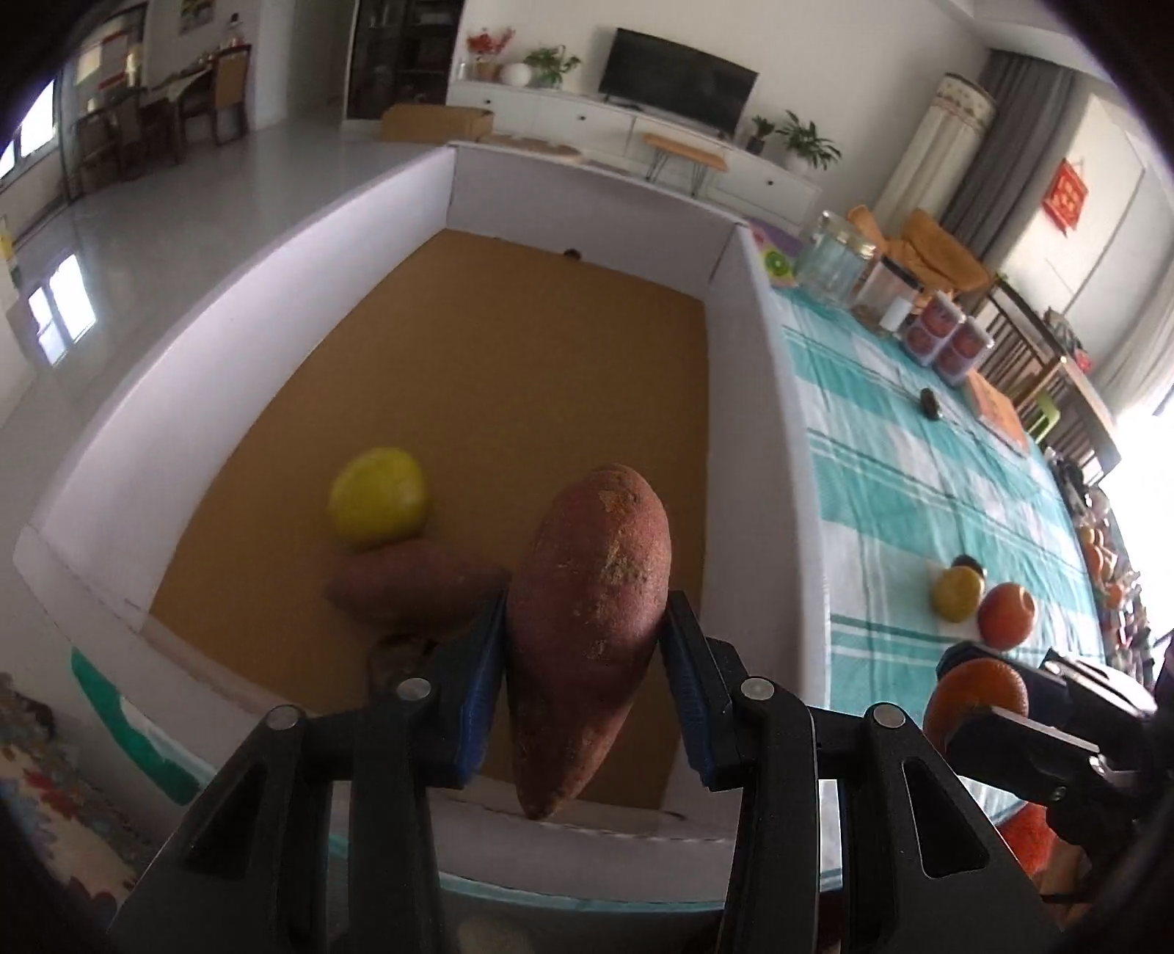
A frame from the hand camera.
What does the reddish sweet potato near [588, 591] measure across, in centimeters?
3.3cm
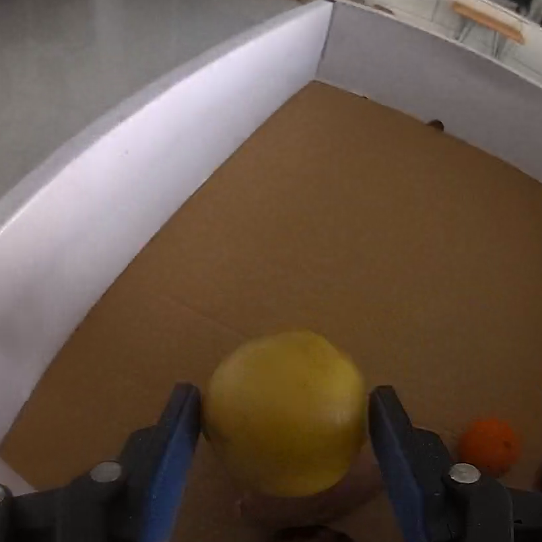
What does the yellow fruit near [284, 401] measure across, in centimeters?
3.9cm
